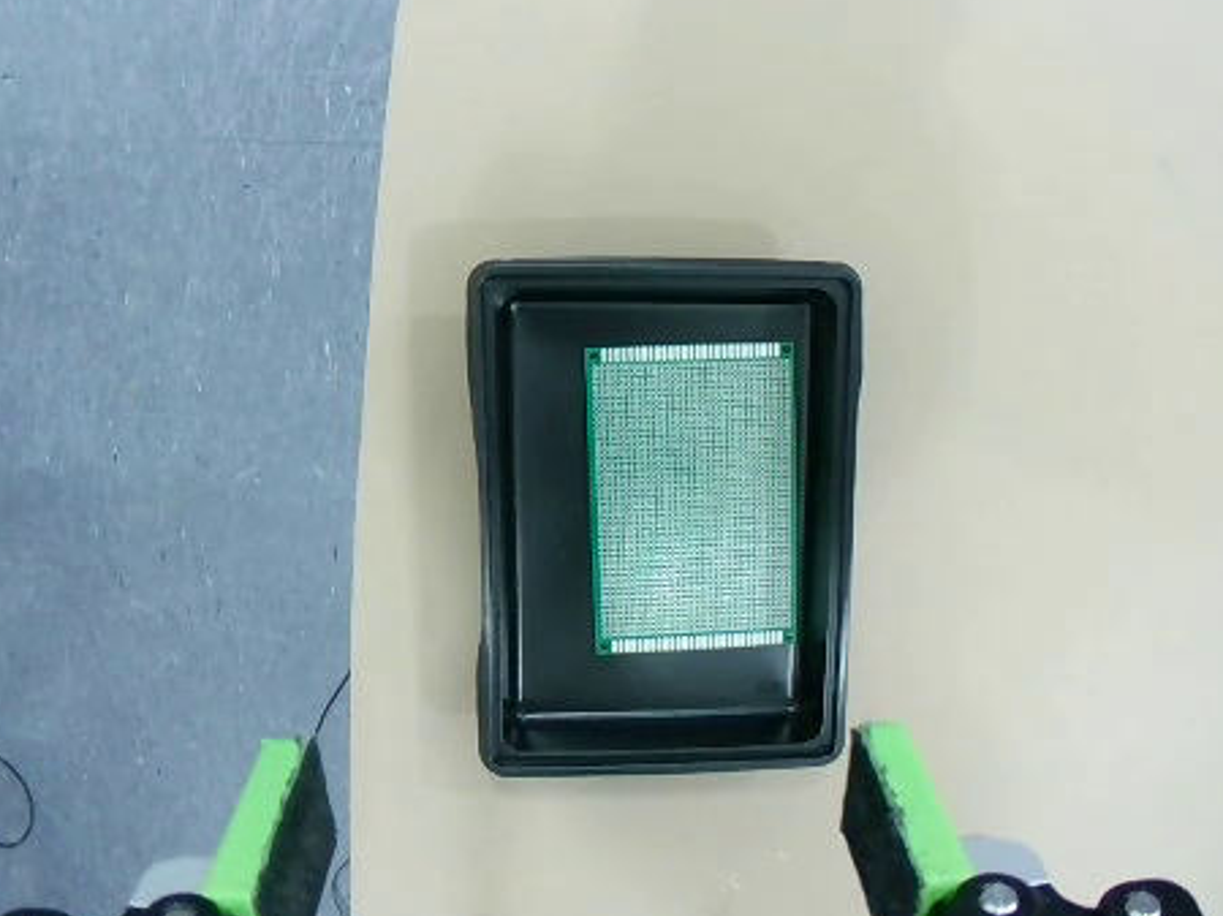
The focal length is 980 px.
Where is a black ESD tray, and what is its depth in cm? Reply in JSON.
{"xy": [566, 708], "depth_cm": 38.2}
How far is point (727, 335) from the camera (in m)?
0.362
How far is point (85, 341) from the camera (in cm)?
120.5
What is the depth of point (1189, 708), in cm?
40.0
